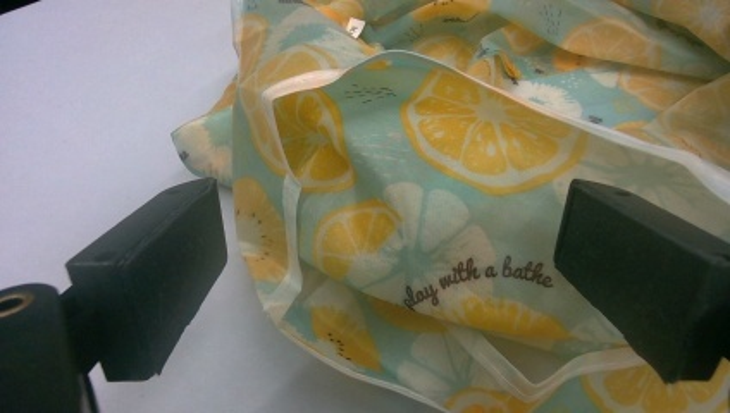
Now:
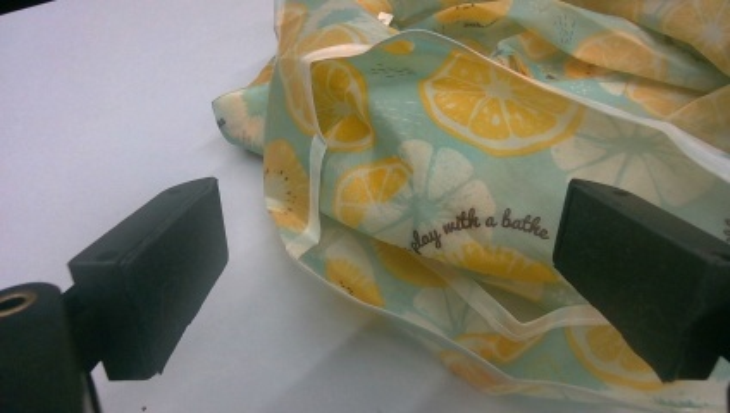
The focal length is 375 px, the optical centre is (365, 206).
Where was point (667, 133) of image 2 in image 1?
[684, 164]
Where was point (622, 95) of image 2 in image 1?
[616, 87]
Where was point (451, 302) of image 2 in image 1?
[453, 350]
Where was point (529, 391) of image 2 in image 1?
out of view
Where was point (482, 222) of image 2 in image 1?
[482, 273]
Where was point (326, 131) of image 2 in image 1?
[299, 168]
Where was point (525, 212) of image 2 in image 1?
[527, 259]
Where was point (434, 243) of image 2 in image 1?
[431, 300]
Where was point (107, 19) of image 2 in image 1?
[53, 34]
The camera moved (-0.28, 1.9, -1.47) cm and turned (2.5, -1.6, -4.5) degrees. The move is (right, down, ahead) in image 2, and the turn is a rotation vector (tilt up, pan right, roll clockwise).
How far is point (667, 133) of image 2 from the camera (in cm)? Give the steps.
Match in image 1: (684, 164)
Lens distortion: small
Without the rotation = (684, 164) rotated by (-2.5, 1.6, 4.5) degrees = (703, 206)
Disparity in y = 206 - 133 = 73 px
Pixels from centre = 206 - 206 = 0 px
Depth = (focal length · move down - pixels from centre · move ahead) / disparity = (375 · 1.9 - 0 · (-1.47)) / 73 = (712.5 - 0) / 73 = 712.5 / 73 = 9.8 cm
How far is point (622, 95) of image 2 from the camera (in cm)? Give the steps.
Match in image 1: (616, 87)
Lens distortion: small
Without the rotation = (616, 87) rotated by (-2.5, 1.6, 4.5) degrees = (636, 123)
Disparity in y = 123 - 95 = 28 px
Pixels from centre = 123 - 206 = -83 px
Depth = (focal length · move down - pixels from centre · move ahead) / disparity = (375 · 1.9 - (-83) · (-1.47)) / 28 = (712.5 - 122.01) / 28 = 590.49 / 28 = 21.1 cm
